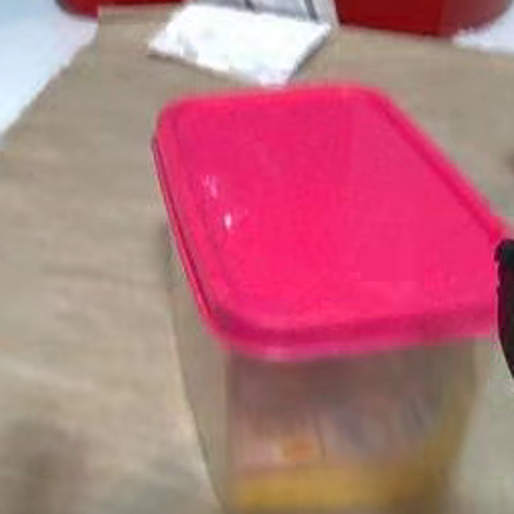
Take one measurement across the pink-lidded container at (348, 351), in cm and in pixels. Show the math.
Actual span: about 10.1 cm
Opposite edges: (316, 85), (368, 507)
Span in the image = sqrt((368 - 316)^2 + (507 - 85)^2) = 425 px
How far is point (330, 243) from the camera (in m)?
0.157
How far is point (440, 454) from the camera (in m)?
0.181
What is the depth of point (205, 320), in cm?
14.9
